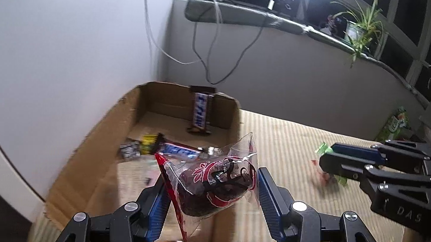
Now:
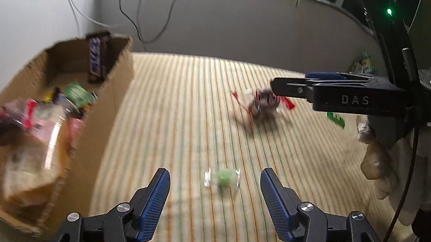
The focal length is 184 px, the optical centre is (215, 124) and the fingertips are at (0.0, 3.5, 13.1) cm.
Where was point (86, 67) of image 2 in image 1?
[184, 115]
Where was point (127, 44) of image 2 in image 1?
[236, 107]
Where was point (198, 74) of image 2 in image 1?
[282, 137]
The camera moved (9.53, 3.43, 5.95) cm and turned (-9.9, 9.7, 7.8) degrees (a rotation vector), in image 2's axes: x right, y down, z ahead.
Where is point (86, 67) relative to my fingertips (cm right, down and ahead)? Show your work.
In image 1: (184, 115)
Lens distortion: too large to triangulate
Depth by eye ~ 23.5 cm
Right of the camera ~ -21.1 cm
Down from the camera ~ -9.4 cm
Offset = (right, down, depth) - fingertips = (-21.1, -9.4, 23.5) - (0.0, 3.5, 13.1) = (-21.1, -12.9, 10.4) cm
Between the fingers? no
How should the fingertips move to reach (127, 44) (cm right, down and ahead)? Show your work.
In image 1: (236, 107)
Lens distortion: too large to triangulate
Depth by eye ~ 21.8 cm
Right of the camera ~ -12.3 cm
Down from the camera ~ -11.2 cm
Offset = (right, down, depth) - fingertips = (-12.3, -11.2, 21.8) - (0.0, 3.5, 13.1) = (-12.3, -14.7, 8.7) cm
Between the fingers? no
